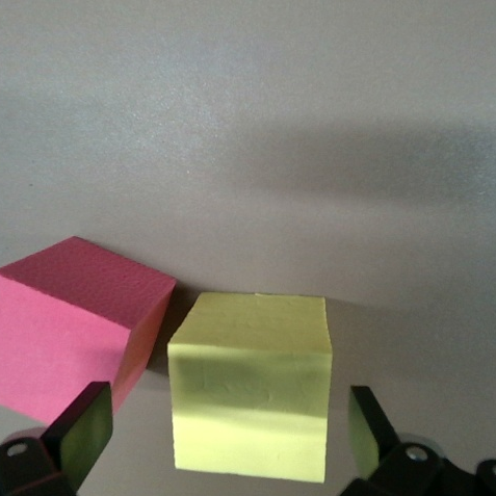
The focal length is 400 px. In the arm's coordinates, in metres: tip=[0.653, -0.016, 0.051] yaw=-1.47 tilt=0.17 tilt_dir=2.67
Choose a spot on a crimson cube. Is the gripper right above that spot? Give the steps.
Crimson cube: pixel (66, 323)
Spot straight below the gripper: (230, 406)
Error right in the image ≈ -0.064 m
Error up in the image ≈ 0.037 m
Image right, in the arm's axes = (cos(yaw), sin(yaw)) = (cos(-1.47), sin(-1.47)) = (0.101, -0.995)
Image up, in the arm's axes = (-sin(yaw), cos(yaw)) = (0.995, 0.101)
Move = error right × image right + error up × image up = -0.064 × (0.101, -0.995) + 0.037 × (0.995, 0.101) = (0.030, 0.067) m
New position = tip + move = (0.653, -0.016) + (0.030, 0.067) = (0.683, 0.051) m
Length of the move = √(0.030² + 0.067²) = 0.073 m
Lined up (within 0.02 m)? 0.073 ≥ 0.02, so no
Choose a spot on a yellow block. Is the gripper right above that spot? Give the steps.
Yellow block: pixel (251, 386)
Spot straight below the gripper: (230, 406)
Error right in the image ≈ 0.009 m
Error up in the image ≈ 0.012 m
Image right, in the arm's axes = (cos(yaw), sin(yaw)) = (cos(-1.47), sin(-1.47)) = (0.101, -0.995)
Image up, in the arm's axes = (-sin(yaw), cos(yaw)) = (0.995, 0.101)
Move = error right × image right + error up × image up = 0.009 × (0.101, -0.995) + 0.012 × (0.995, 0.101) = (0.013, -0.008) m
New position = tip + move = (0.653, -0.016) + (0.013, -0.008) = (0.666, -0.024) m
Length of the move = √(0.013² + (-0.008)²) = 0.015 m
Lined up (within 0.02 m)? 0.015 < 0.02, so yes
